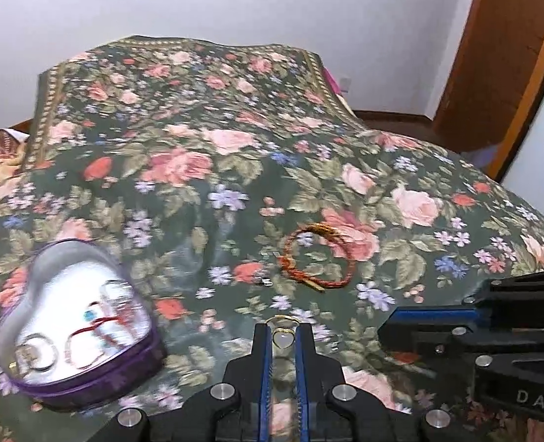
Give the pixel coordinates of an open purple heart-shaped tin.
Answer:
(38, 384)

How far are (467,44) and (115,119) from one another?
2.18 meters

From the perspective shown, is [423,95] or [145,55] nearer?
[145,55]

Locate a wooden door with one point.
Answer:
(515,37)

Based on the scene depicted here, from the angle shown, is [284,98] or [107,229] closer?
[107,229]

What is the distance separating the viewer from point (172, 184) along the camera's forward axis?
234 mm

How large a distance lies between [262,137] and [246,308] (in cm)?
19.9

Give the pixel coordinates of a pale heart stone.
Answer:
(283, 338)

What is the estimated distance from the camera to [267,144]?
1.032 feet

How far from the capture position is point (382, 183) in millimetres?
291

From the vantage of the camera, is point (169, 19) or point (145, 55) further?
point (169, 19)

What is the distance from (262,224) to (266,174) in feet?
0.16

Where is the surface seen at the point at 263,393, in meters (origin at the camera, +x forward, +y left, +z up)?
(0.076, 0.003, -0.049)

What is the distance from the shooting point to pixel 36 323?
13.1cm

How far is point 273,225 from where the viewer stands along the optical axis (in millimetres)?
240

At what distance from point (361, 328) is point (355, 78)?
1.91m

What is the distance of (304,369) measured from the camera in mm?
88

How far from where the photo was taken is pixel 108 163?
0.25 metres

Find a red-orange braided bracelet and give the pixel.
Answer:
(317, 261)

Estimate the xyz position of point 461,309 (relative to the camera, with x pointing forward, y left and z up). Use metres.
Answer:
(0.131, -0.099, -0.044)

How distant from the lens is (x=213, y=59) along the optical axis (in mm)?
672
